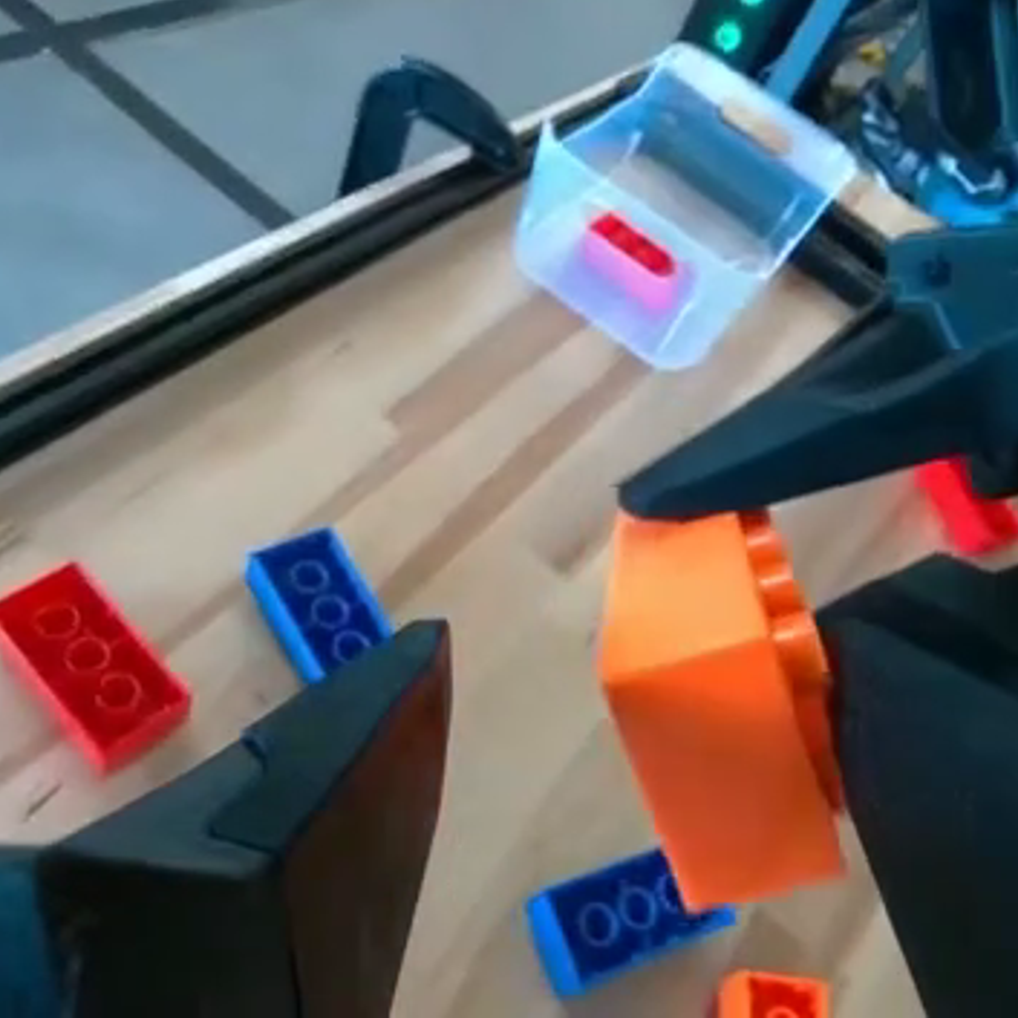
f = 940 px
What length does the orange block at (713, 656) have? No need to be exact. 2 in
